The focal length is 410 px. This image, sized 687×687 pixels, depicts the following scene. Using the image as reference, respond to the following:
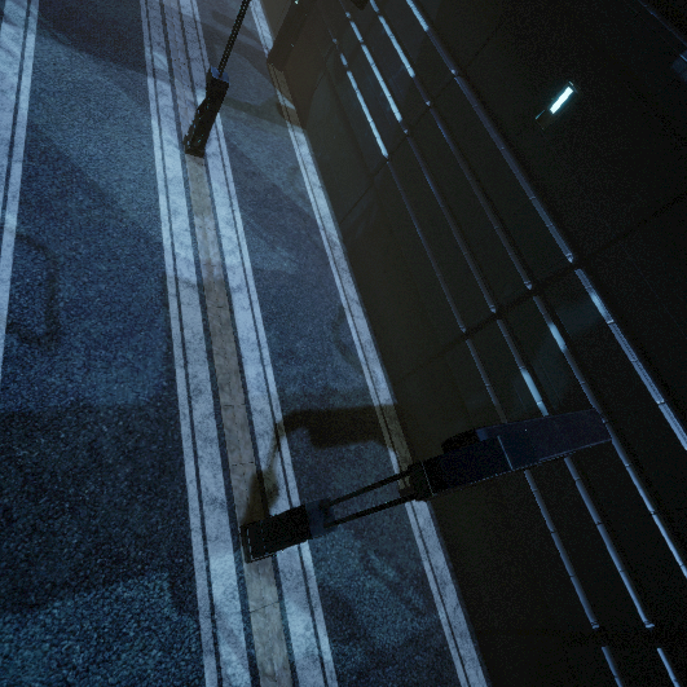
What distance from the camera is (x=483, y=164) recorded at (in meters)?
9.34

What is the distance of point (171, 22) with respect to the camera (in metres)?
14.7

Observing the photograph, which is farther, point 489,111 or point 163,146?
point 163,146

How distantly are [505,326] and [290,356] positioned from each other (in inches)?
204

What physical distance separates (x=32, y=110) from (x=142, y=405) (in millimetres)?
7933

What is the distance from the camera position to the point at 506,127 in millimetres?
9094

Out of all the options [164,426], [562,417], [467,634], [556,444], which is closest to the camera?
[556,444]

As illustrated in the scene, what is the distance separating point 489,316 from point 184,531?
7457mm

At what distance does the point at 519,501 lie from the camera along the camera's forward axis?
8.66m

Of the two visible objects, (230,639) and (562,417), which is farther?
(230,639)

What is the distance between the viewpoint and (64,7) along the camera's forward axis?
12037 millimetres

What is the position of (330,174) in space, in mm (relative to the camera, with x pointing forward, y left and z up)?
(14755, 452, 6226)

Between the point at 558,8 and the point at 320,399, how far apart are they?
10.0 m

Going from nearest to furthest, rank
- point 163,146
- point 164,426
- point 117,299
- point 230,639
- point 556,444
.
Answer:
1. point 556,444
2. point 230,639
3. point 164,426
4. point 117,299
5. point 163,146

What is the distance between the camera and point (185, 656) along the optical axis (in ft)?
22.2

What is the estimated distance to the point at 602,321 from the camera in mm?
7365

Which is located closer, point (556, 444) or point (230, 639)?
point (556, 444)

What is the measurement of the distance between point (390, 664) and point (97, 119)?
47.4ft

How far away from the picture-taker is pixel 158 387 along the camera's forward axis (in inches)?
331

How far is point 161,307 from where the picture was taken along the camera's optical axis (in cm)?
924

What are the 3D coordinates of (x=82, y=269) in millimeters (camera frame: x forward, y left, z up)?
(8657, 5461, 1572)

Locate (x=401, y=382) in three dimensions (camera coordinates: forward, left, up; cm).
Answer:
(1171, -165, -105)

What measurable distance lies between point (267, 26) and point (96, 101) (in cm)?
1208
